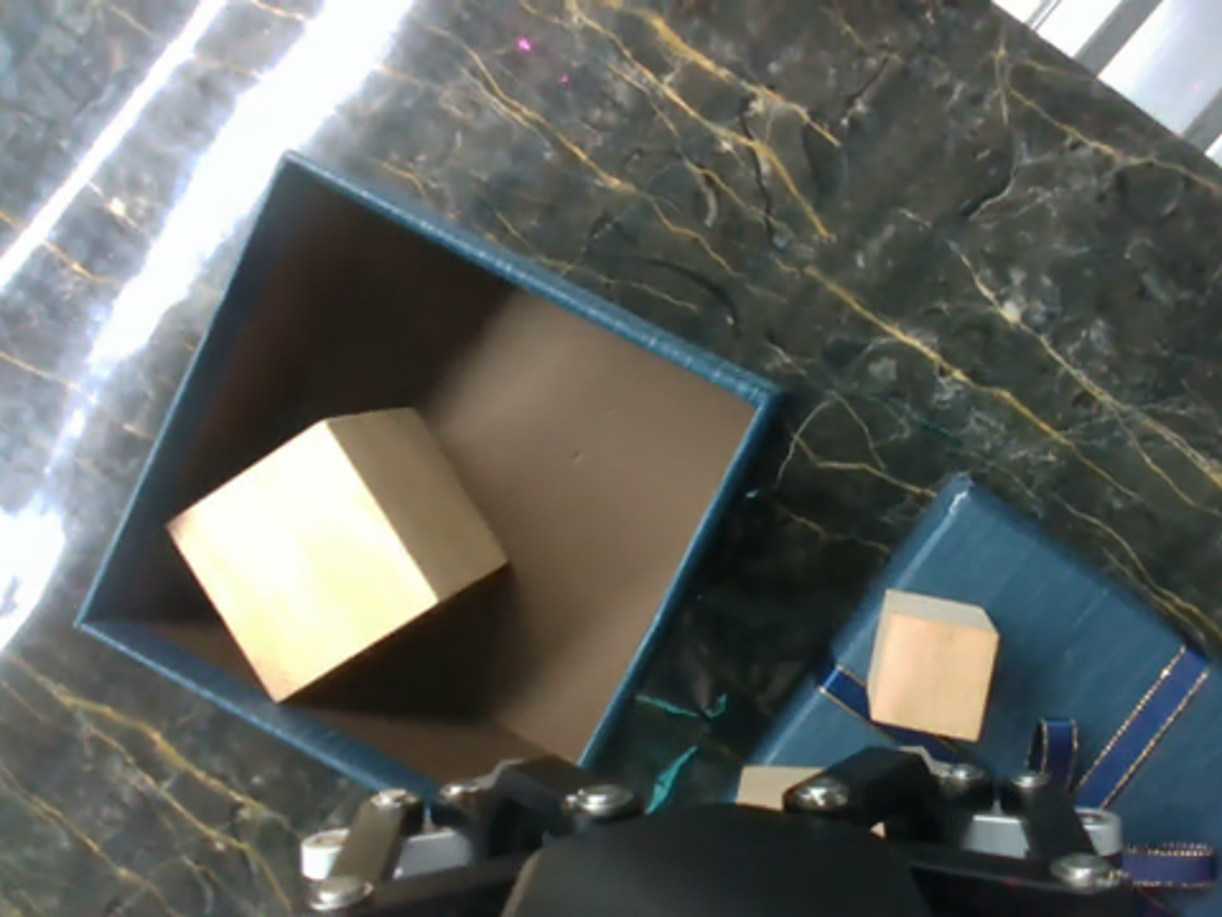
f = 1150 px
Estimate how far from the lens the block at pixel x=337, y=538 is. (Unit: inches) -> It's roughly 12.6 inches from the lens.
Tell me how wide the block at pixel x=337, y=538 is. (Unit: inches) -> I'd say 3.1 inches.
